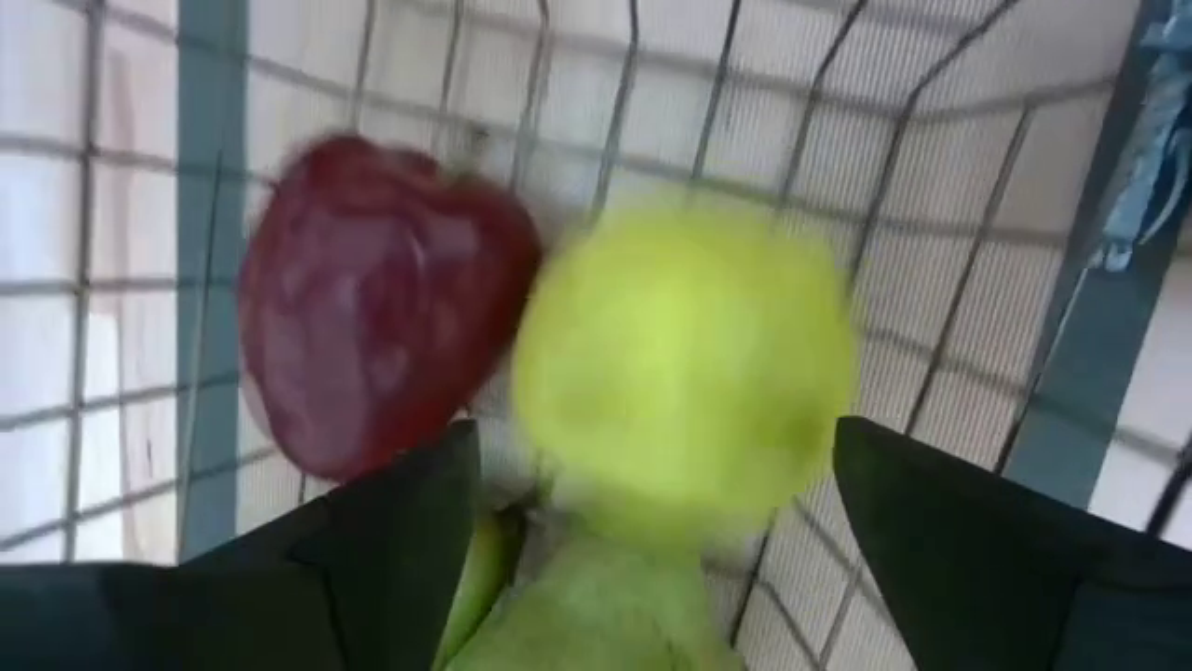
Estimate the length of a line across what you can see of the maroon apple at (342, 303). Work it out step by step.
Real size ≈ 6.1 cm
Edge pixels: (244, 260), (495, 370)
Size in pixels = sqrt((495 - 244)^2 + (370 - 260)^2) = 274 px
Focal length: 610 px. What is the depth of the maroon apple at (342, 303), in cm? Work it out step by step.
Distance from the camera = focal length * real size / size in pixels = 610 * 6.1 / 274 = 13.6 cm
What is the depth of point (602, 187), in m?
0.175
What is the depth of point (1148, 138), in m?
0.148
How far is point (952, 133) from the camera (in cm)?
15.5
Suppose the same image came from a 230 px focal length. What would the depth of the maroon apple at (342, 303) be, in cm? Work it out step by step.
Distance from the camera = focal length * real size / size in pixels = 230 * 6.1 / 274 = 5.1 cm
